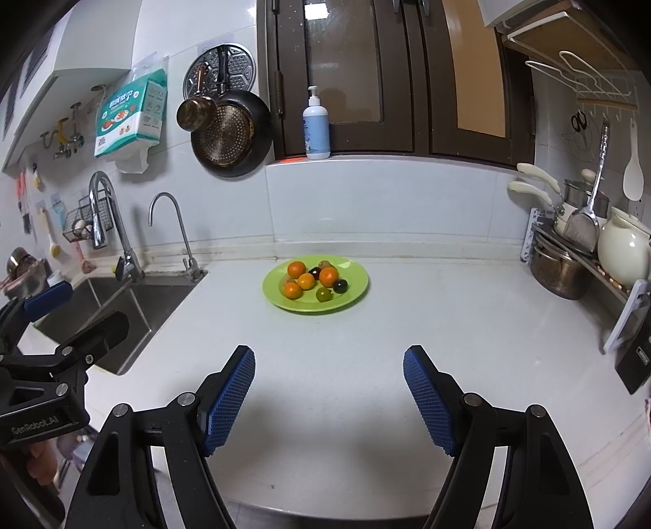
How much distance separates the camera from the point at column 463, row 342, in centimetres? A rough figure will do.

Depth: 36cm.

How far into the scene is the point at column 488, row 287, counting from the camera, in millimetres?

Looks like 483mm.

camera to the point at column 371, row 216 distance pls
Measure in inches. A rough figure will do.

The camera is 23in from the point at column 371, row 216.

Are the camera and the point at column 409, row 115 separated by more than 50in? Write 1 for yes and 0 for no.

0

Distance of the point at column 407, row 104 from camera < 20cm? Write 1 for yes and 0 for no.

0

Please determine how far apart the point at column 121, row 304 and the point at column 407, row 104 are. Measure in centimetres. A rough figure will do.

Roughly 93cm.

